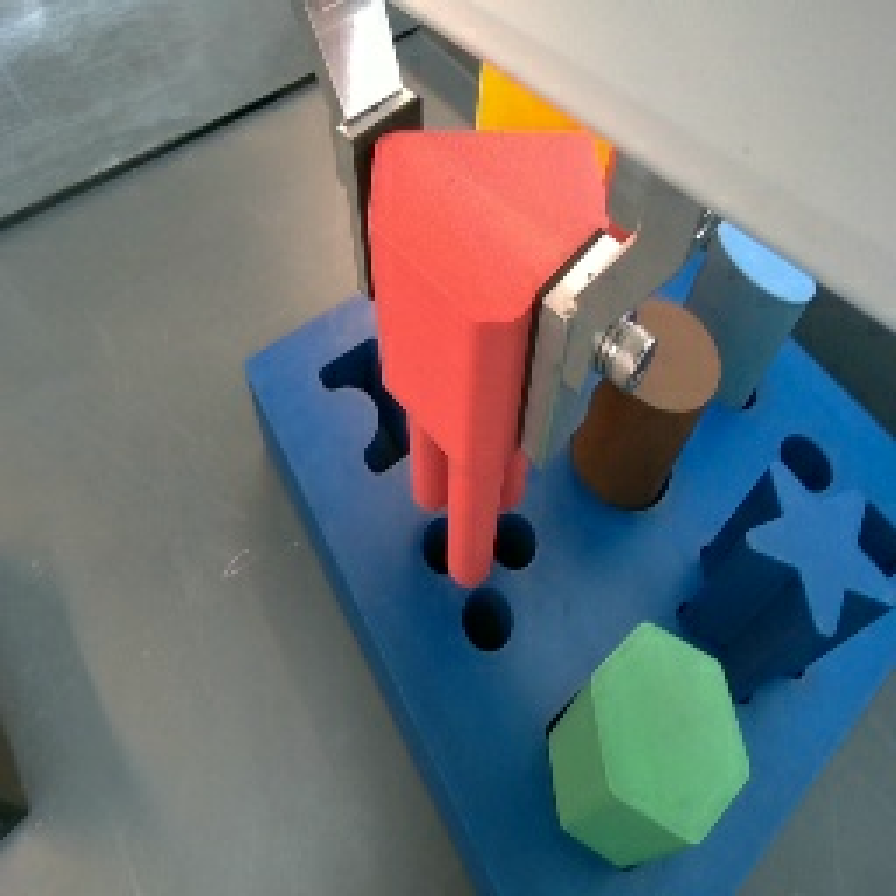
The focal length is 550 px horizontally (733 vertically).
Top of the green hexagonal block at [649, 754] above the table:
100 millimeters
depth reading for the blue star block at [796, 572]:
158 millimeters
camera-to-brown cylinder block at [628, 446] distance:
197 millimeters
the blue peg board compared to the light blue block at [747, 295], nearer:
The blue peg board
